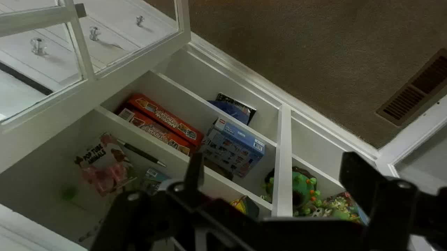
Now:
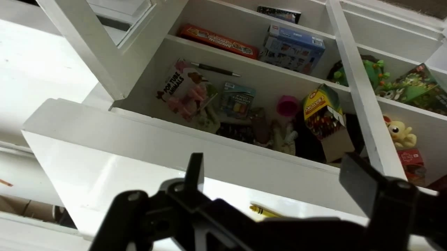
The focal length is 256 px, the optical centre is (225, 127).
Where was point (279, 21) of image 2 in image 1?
[228, 116]
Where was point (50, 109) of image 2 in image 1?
out of view
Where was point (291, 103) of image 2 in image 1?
hidden
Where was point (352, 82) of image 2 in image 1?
[275, 199]
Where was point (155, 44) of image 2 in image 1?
[69, 120]
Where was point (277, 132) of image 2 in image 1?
hidden
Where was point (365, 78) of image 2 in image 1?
[288, 198]
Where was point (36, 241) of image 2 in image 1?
out of view
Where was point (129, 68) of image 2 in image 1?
[9, 148]
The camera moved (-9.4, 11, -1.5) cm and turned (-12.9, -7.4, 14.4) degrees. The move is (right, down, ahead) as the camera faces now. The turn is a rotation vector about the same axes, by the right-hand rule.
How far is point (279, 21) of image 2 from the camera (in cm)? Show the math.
In image 1: (228, 116)
Lens distortion: small
Without the rotation = (228, 116) rotated by (12.9, 7.4, -14.4) degrees = (251, 52)
Parallax in y = 52 - 21 = 31 px
Pixels from centre = 52 - 127 = -75 px
Depth = (focal length · move down - pixels from centre · move ahead) / parallax = (256 · 11 - (-75) · (-1.5)) / 31 = (2816 - 112.5) / 31 = 2703.5 / 31 = 87.2 cm
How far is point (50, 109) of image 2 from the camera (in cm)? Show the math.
In image 1: out of view, so can't triangulate
Depth by eye ≈ 35.3 cm
